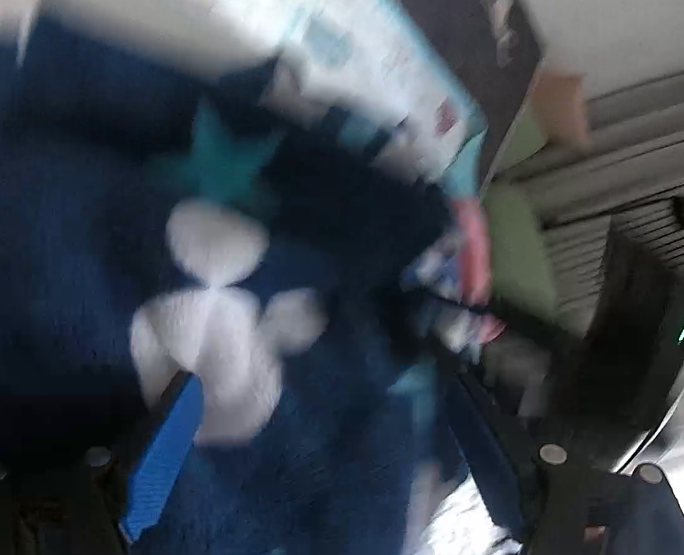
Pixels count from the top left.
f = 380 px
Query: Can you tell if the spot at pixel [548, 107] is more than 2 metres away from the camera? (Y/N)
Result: N
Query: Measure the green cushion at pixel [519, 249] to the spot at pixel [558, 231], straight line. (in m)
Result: About 0.3 metres
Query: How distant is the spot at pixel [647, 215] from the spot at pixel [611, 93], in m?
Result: About 0.7 metres
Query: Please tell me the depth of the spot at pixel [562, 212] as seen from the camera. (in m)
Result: About 1.5 metres
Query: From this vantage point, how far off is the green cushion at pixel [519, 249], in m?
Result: About 1.3 metres
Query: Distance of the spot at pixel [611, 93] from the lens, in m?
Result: About 1.4 metres
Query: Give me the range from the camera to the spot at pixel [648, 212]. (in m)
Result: About 1.2 metres
